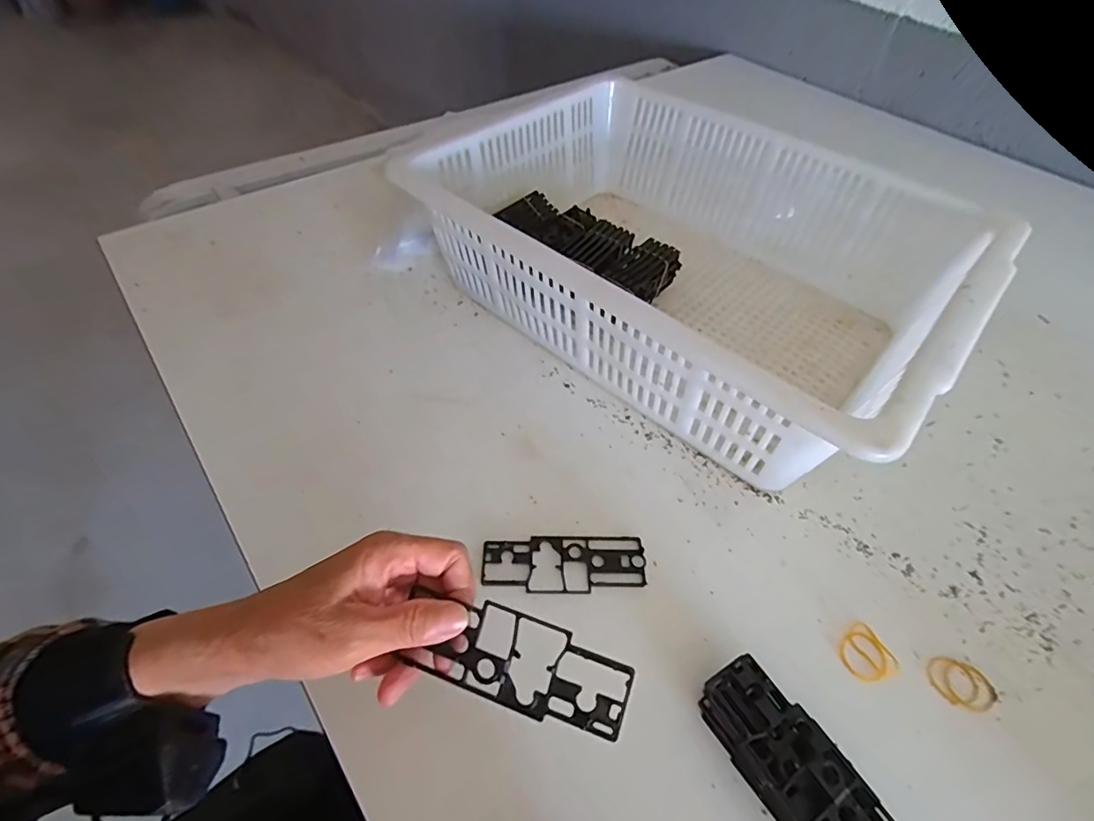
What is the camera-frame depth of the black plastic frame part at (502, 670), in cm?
25.8
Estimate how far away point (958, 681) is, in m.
0.346
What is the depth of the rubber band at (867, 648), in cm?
35.7
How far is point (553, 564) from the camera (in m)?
0.388
